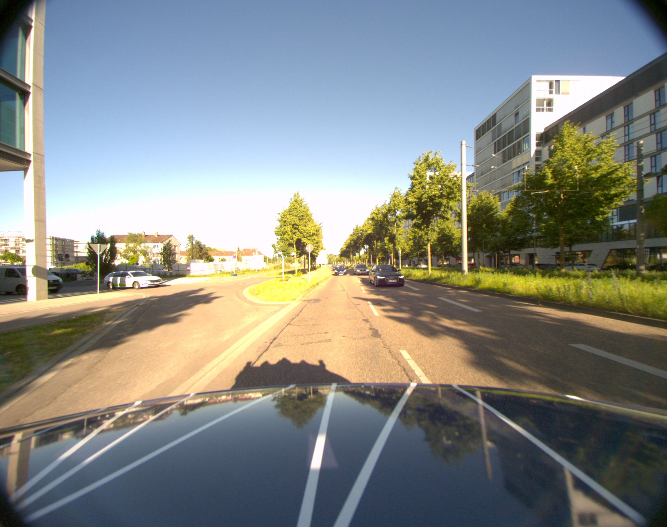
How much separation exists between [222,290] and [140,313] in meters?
6.91

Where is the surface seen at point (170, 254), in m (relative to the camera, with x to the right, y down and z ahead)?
(-32.30, -2.24, 46.16)

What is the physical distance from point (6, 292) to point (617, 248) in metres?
68.3

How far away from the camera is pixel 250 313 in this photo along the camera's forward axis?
337 inches

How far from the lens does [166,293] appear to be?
15405 millimetres

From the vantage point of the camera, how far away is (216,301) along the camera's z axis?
1122cm

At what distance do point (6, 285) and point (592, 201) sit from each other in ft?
136

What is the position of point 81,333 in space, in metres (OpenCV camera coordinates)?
(-6.66, 1.77, 6.15)

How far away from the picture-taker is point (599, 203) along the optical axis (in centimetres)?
1712

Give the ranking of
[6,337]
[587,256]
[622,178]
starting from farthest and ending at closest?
[587,256] > [622,178] > [6,337]

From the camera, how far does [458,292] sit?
40.7 feet

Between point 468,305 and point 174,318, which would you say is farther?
point 468,305

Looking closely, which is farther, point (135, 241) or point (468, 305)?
point (135, 241)

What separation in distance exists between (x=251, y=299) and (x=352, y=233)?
39.6m

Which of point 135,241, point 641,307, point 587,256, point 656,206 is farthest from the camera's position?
point 135,241

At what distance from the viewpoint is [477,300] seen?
9.90 meters

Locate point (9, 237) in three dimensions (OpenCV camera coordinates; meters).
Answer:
(-111.02, -9.66, 79.98)

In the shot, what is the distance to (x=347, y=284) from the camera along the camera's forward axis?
19.7 meters

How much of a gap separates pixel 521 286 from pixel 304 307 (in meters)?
9.51

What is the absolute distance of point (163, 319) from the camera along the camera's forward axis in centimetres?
778

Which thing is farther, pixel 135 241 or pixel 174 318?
pixel 135 241

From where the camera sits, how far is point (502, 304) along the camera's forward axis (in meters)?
8.81

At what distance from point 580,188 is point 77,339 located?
2715 cm
